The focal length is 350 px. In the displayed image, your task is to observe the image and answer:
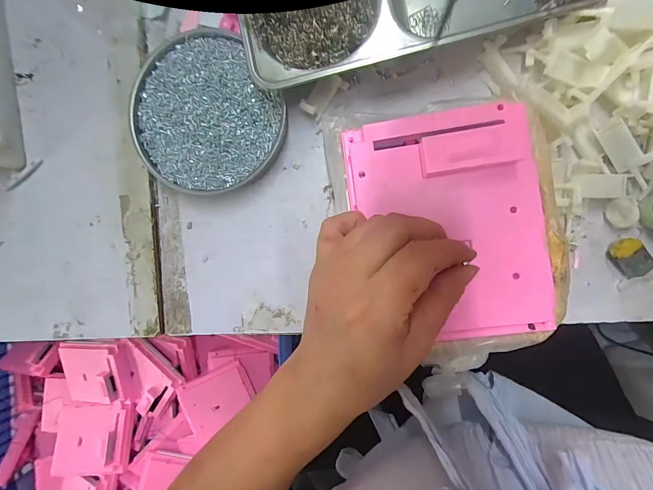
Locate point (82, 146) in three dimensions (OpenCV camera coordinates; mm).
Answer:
(-229, -93, 331)

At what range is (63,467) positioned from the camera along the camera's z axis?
0.721 metres

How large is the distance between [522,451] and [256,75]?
1.036ft

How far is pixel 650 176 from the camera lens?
26.2cm

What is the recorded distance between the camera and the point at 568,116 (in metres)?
0.262

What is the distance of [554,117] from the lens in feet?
0.859

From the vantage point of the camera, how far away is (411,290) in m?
0.173

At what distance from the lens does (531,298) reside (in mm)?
239

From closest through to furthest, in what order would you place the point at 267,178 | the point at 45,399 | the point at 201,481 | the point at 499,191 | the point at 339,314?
the point at 339,314, the point at 499,191, the point at 201,481, the point at 267,178, the point at 45,399

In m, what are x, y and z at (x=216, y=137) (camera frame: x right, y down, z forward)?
(-0.096, -0.094, 0.307)

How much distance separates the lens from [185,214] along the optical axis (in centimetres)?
33.0

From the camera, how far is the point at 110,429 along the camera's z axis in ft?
2.296

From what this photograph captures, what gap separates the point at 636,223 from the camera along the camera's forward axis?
0.274 m

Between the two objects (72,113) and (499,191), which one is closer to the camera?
(499,191)

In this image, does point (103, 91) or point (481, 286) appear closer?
point (481, 286)

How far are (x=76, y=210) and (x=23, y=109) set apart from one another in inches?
4.36

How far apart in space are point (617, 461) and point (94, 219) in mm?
433

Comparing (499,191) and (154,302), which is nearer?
(499,191)

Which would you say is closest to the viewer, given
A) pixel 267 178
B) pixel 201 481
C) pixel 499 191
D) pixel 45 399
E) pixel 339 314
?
pixel 339 314

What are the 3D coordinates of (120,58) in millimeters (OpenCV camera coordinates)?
(-191, -173, 326)

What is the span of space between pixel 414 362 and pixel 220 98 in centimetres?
26.1

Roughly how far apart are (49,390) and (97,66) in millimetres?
822

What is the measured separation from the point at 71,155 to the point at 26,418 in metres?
0.897
